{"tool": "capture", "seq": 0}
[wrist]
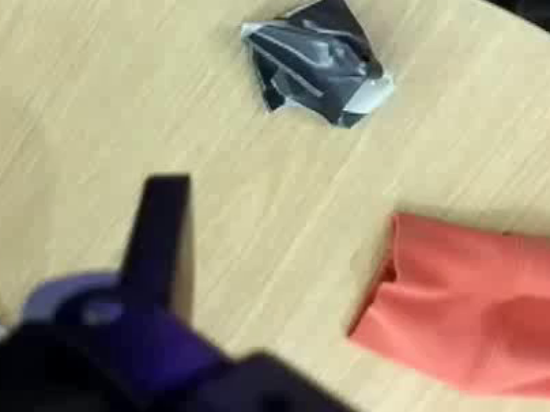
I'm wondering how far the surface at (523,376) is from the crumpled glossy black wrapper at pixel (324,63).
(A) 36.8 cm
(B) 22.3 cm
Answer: (B)
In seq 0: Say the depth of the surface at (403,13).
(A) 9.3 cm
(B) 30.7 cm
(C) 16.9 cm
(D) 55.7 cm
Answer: (D)
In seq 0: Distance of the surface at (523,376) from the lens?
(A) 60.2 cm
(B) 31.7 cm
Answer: (A)
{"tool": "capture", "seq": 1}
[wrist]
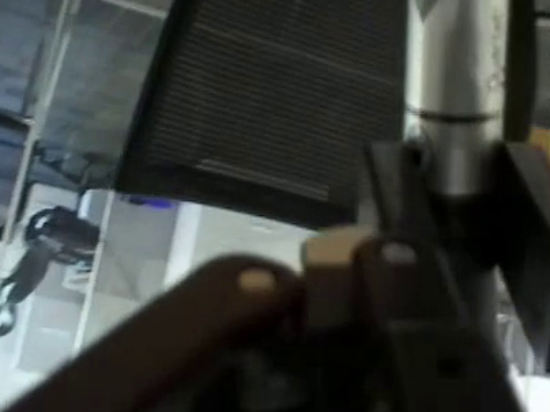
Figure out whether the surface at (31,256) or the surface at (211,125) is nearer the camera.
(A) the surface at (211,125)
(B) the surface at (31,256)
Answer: (A)
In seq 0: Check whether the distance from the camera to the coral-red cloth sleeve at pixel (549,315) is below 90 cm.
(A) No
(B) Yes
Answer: (B)
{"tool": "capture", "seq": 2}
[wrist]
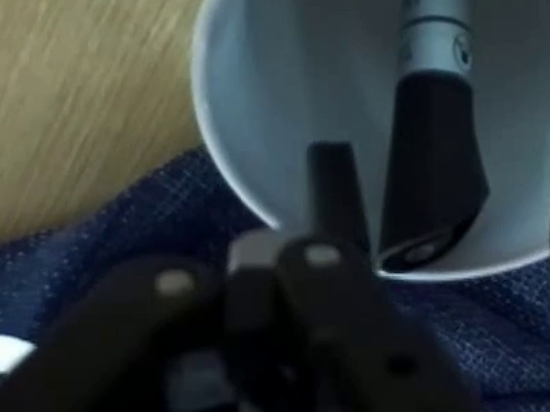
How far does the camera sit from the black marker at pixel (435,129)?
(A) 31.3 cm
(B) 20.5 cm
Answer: (B)
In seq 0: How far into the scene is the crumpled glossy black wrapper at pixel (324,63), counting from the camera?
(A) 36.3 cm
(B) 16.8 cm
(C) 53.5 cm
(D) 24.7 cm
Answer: (C)
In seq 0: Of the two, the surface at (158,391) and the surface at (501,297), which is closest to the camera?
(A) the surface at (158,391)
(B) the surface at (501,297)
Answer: (A)
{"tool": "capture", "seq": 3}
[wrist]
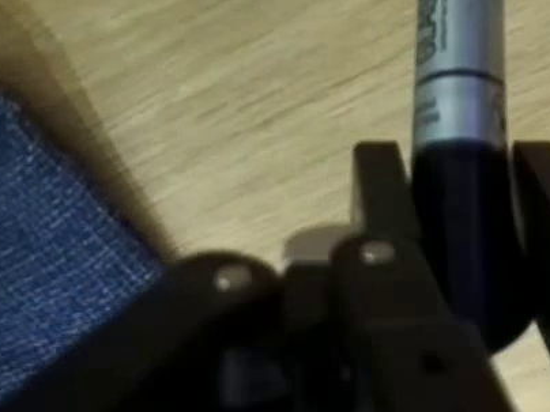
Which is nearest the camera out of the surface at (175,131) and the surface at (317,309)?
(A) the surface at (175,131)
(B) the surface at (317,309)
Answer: (B)
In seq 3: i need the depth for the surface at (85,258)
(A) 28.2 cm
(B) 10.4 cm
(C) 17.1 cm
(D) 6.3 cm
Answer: (A)
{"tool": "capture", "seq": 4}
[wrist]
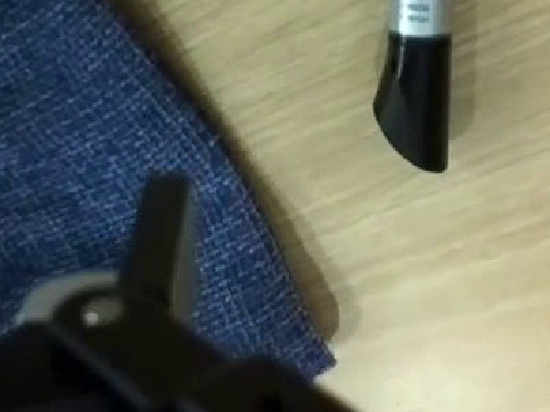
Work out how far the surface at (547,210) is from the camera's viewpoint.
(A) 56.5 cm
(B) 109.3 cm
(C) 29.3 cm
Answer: (C)
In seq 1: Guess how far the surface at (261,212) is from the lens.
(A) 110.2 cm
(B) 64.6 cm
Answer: (A)
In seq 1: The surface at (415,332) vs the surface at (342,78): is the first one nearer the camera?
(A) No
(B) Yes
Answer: (B)
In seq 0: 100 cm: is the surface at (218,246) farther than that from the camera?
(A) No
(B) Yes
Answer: (A)
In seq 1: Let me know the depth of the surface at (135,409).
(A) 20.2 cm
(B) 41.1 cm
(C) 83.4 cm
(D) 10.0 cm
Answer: (D)
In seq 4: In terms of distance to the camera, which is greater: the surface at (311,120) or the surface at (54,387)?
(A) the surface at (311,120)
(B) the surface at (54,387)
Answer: (A)
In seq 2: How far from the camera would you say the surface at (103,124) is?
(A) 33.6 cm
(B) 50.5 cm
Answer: (A)
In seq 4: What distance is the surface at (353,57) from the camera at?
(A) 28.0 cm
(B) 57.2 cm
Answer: (A)
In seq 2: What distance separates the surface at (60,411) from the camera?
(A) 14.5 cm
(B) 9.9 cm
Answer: (B)
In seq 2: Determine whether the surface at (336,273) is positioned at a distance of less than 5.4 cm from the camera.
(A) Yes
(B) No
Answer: (B)
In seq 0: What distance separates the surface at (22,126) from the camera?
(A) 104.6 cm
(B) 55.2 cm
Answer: (B)
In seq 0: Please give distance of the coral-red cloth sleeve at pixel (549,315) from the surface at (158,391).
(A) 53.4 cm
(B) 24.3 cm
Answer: (A)
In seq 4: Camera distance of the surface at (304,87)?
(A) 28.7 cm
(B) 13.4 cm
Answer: (A)
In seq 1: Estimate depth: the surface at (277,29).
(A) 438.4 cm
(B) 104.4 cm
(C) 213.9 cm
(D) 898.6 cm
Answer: (B)
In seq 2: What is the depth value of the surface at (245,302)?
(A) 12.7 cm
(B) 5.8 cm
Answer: (A)
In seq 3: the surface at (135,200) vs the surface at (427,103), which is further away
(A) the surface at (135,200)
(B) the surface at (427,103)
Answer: (A)
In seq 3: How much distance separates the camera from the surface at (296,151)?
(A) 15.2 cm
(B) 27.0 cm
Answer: (B)
